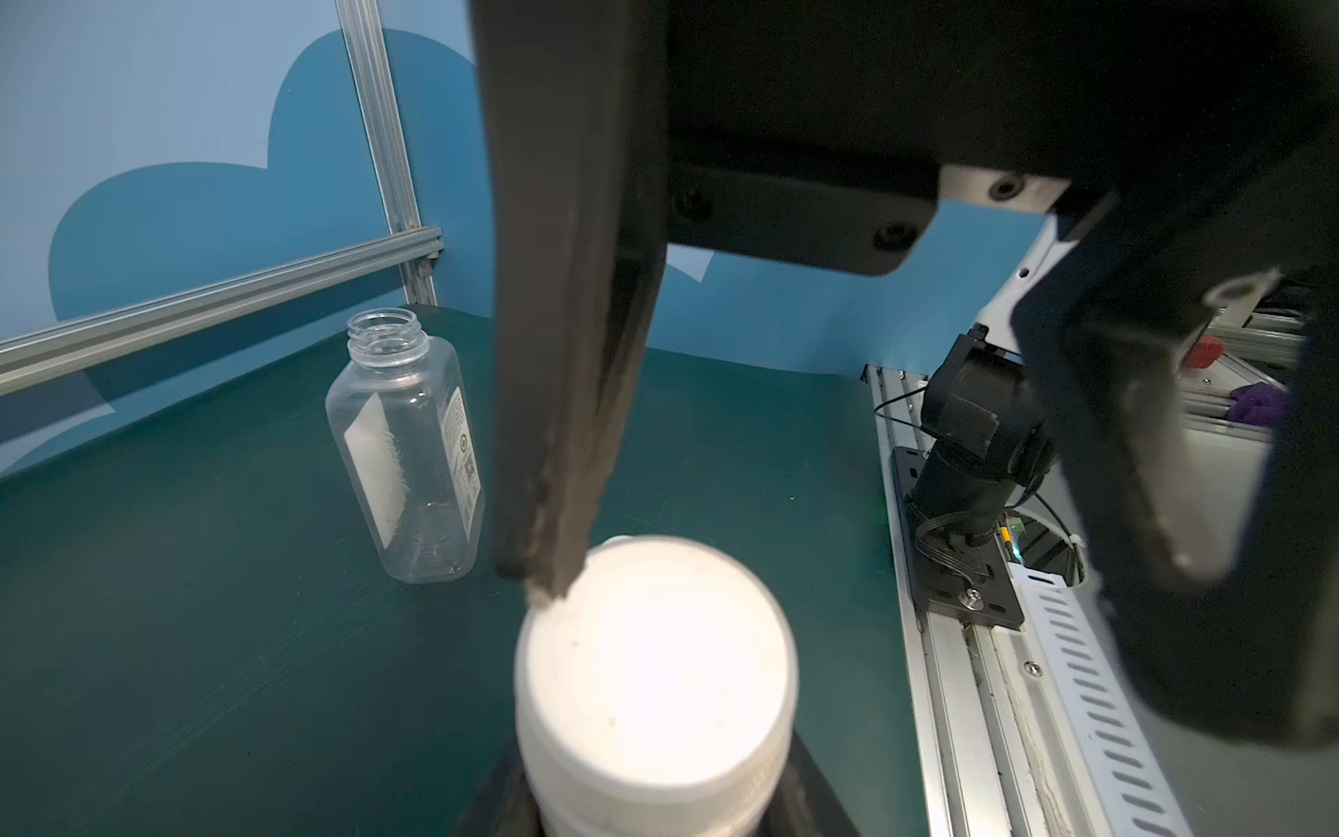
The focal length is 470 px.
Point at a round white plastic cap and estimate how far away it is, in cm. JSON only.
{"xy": [652, 681], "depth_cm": 6.2}
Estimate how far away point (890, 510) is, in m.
0.402
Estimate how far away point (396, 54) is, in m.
0.582
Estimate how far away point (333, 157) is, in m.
0.581
